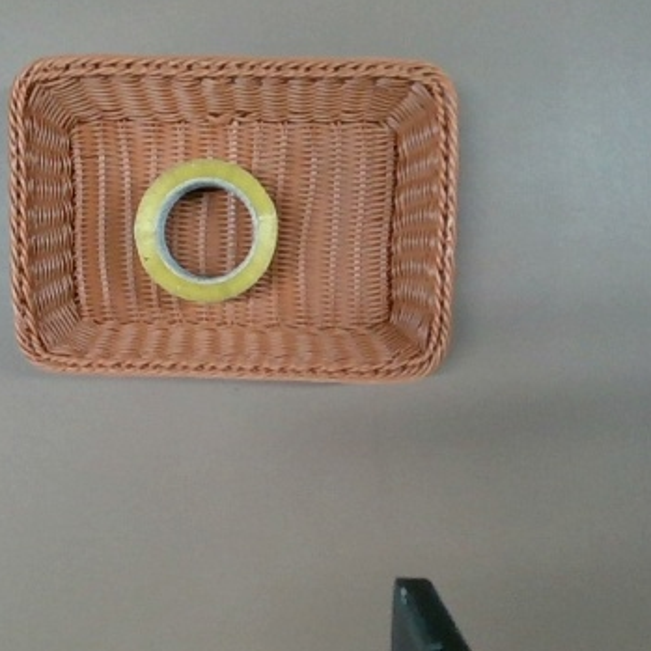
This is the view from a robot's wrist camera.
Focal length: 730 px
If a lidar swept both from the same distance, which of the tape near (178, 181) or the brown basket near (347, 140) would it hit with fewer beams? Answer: The tape.
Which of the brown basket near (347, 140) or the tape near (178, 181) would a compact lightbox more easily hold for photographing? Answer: The tape.
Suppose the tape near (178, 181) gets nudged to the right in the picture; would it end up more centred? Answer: Yes.
